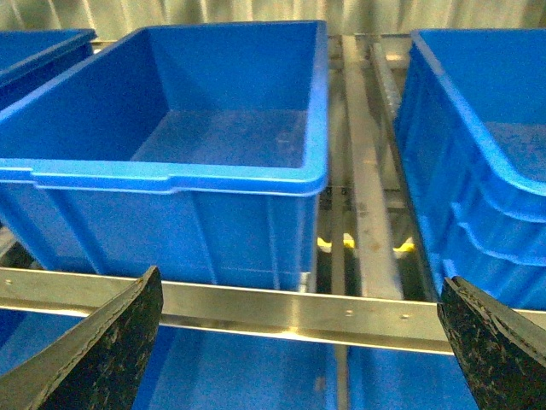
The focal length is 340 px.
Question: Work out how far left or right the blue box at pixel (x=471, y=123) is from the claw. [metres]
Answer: 0.178 m to the right

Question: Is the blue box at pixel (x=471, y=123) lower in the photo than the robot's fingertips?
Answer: no

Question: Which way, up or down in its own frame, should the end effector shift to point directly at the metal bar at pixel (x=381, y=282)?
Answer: down

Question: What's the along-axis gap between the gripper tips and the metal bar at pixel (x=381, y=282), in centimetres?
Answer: about 18.0 cm

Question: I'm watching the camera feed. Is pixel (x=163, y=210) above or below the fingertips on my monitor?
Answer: above

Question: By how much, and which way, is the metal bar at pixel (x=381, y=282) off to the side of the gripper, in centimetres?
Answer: 9.9 cm to the right

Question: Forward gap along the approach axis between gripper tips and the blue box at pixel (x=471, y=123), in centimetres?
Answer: about 24.1 cm

